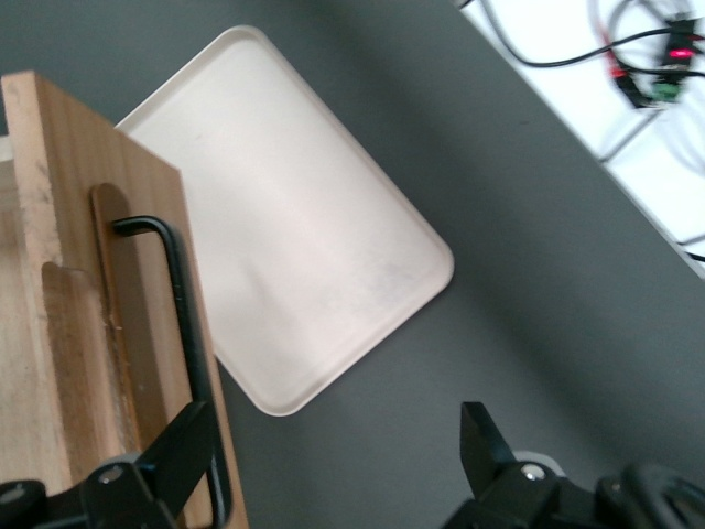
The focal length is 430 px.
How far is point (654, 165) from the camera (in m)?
0.461
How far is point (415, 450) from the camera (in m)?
0.463
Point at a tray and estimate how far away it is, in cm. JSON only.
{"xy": [316, 256], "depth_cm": 48.1}
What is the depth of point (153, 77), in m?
0.503
